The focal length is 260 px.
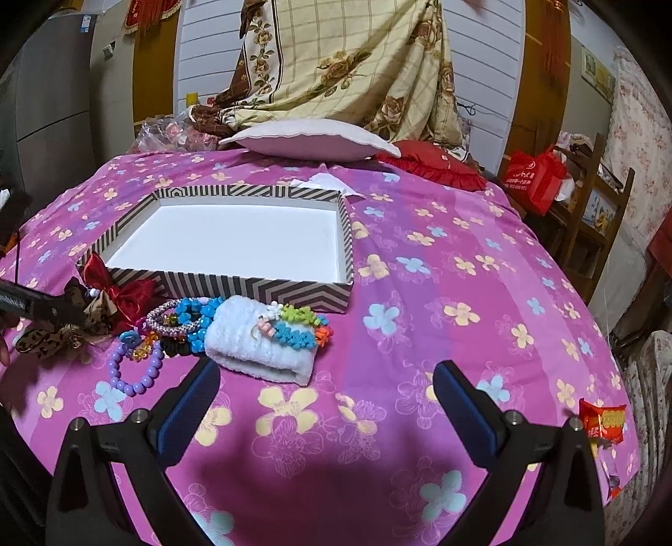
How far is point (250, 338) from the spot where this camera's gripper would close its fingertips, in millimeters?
60

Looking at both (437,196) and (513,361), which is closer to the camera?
(513,361)

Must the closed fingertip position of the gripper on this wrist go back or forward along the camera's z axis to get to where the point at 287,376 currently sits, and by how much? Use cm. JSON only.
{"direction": "forward", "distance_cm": 4.5}

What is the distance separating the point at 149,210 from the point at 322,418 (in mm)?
413

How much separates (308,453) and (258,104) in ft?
3.82

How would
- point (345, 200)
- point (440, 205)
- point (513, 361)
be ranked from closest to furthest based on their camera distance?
point (513, 361)
point (345, 200)
point (440, 205)

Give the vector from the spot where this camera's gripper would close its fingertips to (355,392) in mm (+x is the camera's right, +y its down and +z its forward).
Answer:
(22, 42, 51)

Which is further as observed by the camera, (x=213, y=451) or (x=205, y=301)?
(x=205, y=301)

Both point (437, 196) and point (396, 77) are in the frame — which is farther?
point (396, 77)

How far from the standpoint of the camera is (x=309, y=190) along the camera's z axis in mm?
381

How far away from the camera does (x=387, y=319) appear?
0.24 m

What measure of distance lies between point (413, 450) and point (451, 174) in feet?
2.25

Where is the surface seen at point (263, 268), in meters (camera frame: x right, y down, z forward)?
(-0.067, -0.021, 0.277)

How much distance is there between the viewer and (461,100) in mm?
816

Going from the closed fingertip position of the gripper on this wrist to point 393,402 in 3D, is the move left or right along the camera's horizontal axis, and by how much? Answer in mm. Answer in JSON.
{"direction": "right", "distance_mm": 51}

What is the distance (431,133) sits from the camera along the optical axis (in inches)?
33.99

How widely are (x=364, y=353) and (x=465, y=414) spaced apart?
13.6 centimetres

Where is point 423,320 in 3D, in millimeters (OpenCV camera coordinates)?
(100, 33, 245)

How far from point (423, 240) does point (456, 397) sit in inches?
12.90

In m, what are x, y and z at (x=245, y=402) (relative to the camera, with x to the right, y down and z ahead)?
(-0.056, 0.082, 0.166)

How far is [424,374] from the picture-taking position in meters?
0.19

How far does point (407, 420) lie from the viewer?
16.3cm

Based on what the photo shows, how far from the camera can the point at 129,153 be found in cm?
76.8

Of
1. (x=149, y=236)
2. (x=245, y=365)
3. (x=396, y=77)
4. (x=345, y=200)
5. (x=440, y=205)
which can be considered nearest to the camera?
(x=245, y=365)

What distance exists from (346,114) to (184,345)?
92.0cm

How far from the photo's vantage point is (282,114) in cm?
82.6

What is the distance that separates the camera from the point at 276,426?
155mm
